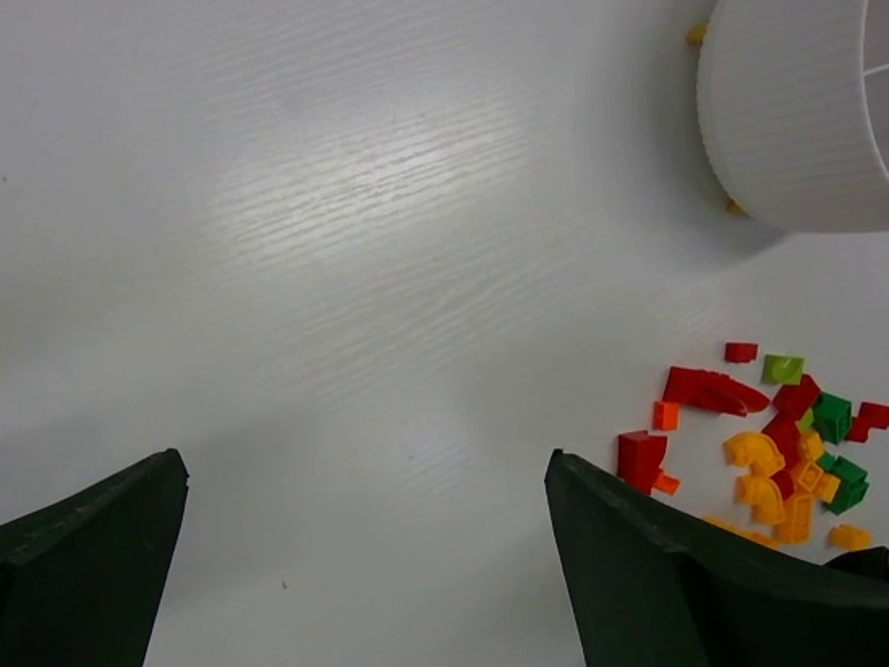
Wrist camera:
TCP approach offset of the red lego brick near (x=794, y=400) ... 151 millimeters.
end effector tip to the small green brick near (x=782, y=371) distance ... 323 millimeters.
end effector lateral offset to the red lego brick near (x=794, y=400) ... 247 millimeters to the right.
